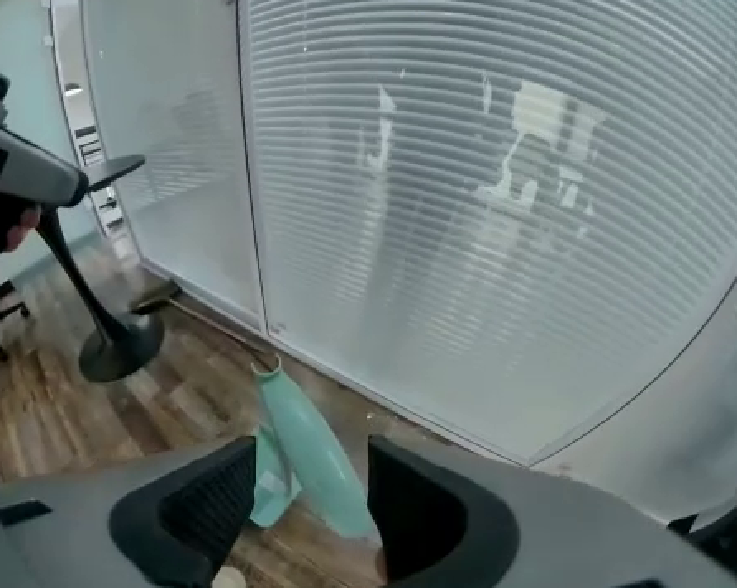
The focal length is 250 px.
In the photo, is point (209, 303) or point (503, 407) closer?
point (503, 407)

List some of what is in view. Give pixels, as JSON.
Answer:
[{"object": "dustpan", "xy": [299, 430]}]

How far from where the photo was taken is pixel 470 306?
0.540 meters

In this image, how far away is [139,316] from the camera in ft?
2.836

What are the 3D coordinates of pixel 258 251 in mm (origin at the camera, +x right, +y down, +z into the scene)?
(-334, -136, 717)

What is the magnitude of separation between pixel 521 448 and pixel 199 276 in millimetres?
1424

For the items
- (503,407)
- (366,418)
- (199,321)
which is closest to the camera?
(503,407)

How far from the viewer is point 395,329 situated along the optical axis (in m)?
0.662

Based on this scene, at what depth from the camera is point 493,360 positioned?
580mm

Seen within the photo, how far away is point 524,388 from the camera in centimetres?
57.7

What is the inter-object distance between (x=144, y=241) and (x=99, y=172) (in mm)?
851

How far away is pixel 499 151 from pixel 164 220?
47.67 inches

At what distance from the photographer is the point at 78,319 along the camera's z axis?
746mm

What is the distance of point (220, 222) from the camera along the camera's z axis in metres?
0.716

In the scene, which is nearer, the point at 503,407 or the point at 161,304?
the point at 503,407

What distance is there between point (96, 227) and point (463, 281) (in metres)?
2.730

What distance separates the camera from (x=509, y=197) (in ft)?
1.343

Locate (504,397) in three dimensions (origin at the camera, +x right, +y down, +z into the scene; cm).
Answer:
(37.1, 26.2, 61.5)
